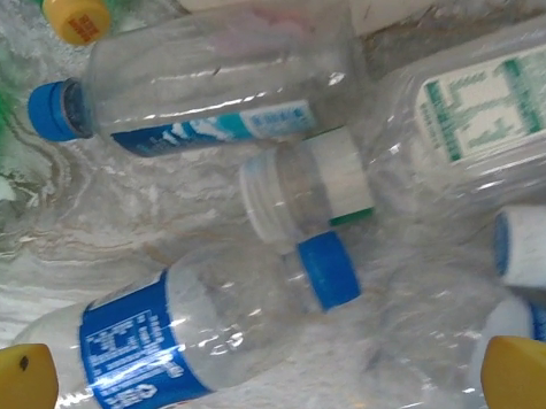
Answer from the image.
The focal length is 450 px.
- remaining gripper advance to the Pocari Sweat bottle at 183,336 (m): 0.061
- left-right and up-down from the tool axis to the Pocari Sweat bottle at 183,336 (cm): left 3.1, down 4.9
